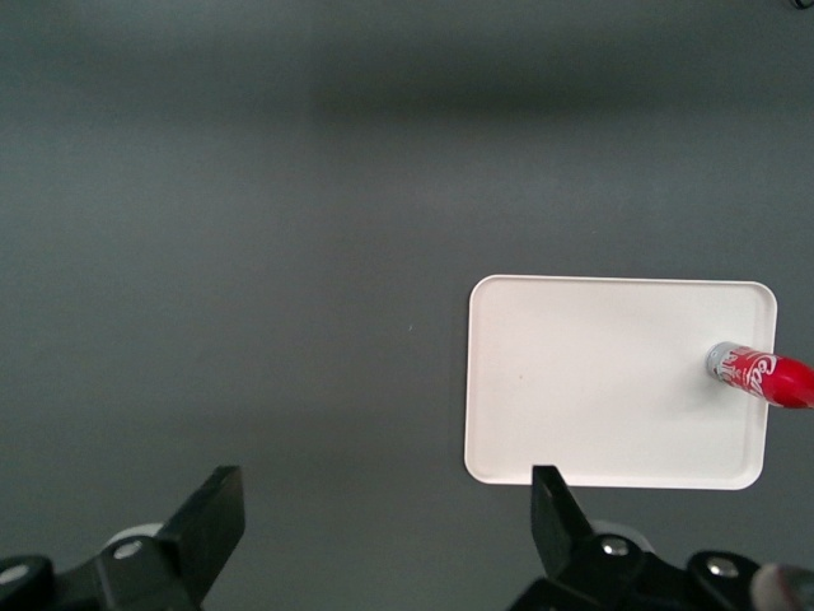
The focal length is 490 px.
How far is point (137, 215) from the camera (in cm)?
60.8
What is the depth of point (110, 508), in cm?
64.4
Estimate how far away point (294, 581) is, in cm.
64.9
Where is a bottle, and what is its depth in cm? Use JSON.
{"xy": [781, 381], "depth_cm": 48.5}
